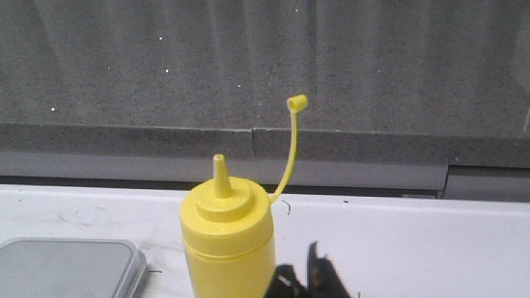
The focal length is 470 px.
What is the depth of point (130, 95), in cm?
60.3
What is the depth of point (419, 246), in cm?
50.6
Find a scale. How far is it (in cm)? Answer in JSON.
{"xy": [64, 295], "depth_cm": 41.3}
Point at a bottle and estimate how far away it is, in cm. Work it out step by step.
Location: (225, 213)
Edge pixels: (180, 213), (273, 232)
Apparent size = √((273 − 180)² + (232 − 213)²) = 95 px
Real size ≈ 6.2 cm
Depth = focal length × real size / apparent size = 470 × 6.2 / 95 = 30.7 cm
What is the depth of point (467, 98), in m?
0.576
